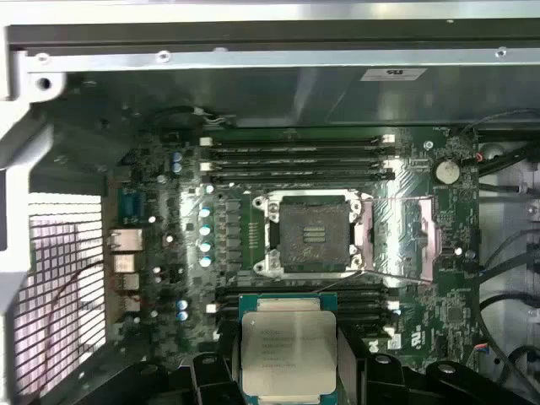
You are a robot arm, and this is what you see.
[request] Compare the depth of the spot at pixel (363, 75) and the spot at pixel (296, 264); which is closer to the camera? Answer in a sentence.
[reply] The nearer to the camera, of the spot at pixel (363, 75) and the spot at pixel (296, 264), is the spot at pixel (363, 75).
[request] Compare the depth of the spot at pixel (460, 305) and the spot at pixel (94, 166); which is closer to the camera? Answer in a sentence.
[reply] The nearer to the camera, of the spot at pixel (460, 305) and the spot at pixel (94, 166), is the spot at pixel (94, 166).
[request] What's the distance to the spot at pixel (152, 190) from the camera position? Answer in a sentence.
[reply] The spot at pixel (152, 190) is at a depth of 287 millimetres.
[request] Estimate depth: the spot at pixel (197, 187). Answer in a sentence.
[reply] The estimated depth of the spot at pixel (197, 187) from the camera is 287 millimetres.
[request] Estimate depth: the spot at pixel (279, 259). Answer in a sentence.
[reply] From where the picture was taken, the spot at pixel (279, 259) is about 285 millimetres away.
[request] Report the point-to-point distance between the spot at pixel (94, 166) and the spot at pixel (152, 190). Answer in a sentence.
[reply] The distance of the spot at pixel (94, 166) from the spot at pixel (152, 190) is about 82 millimetres.
